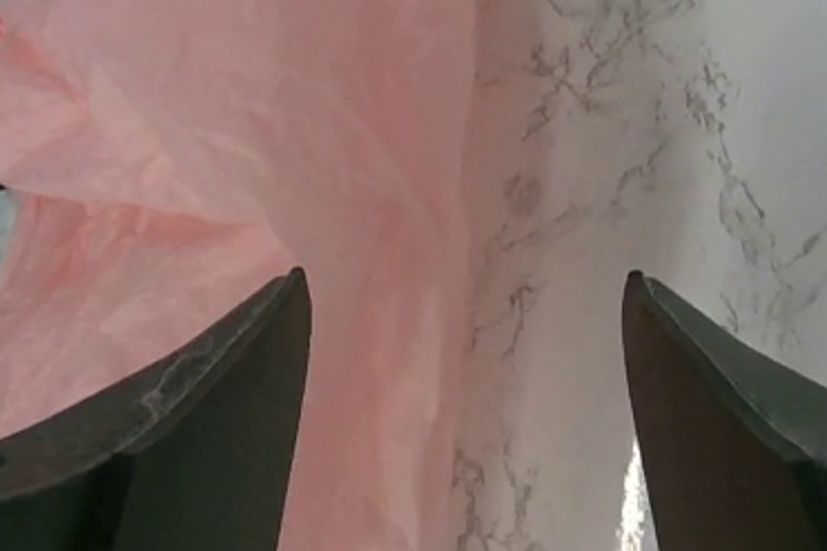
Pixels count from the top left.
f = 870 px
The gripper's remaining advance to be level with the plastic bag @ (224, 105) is 3.0 inches.
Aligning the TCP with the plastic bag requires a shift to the left.
